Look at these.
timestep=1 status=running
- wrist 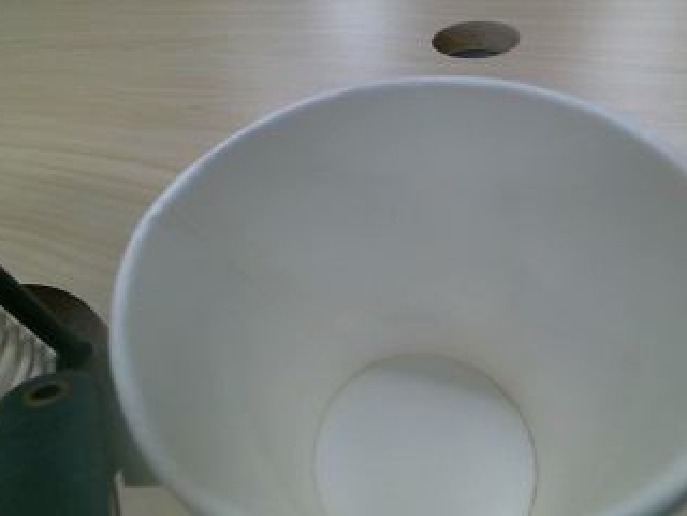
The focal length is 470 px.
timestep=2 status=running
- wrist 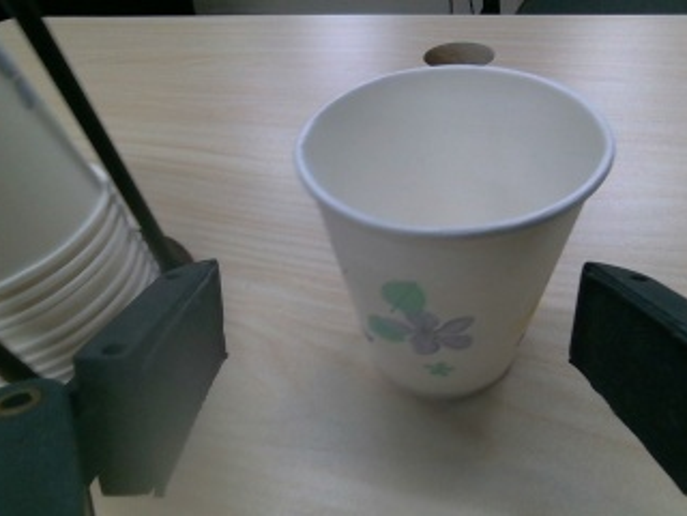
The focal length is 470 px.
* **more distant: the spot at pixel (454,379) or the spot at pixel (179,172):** The spot at pixel (179,172).
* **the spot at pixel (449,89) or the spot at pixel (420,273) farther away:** The spot at pixel (449,89).
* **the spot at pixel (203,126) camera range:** 30.1 centimeters.
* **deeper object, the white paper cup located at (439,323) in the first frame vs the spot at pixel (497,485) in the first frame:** The white paper cup located at (439,323) in the first frame.
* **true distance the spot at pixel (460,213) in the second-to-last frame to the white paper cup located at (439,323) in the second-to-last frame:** 3.3 centimeters.
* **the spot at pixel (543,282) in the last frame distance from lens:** 10.5 centimeters.
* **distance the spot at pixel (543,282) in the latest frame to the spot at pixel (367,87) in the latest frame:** 7.0 centimeters.
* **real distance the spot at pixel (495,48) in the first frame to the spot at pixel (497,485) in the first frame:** 25.6 centimeters.
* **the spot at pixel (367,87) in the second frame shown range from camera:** 13.0 centimeters.
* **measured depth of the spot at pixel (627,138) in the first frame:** 6.9 centimeters.
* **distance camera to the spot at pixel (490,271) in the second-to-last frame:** 9.5 centimeters.
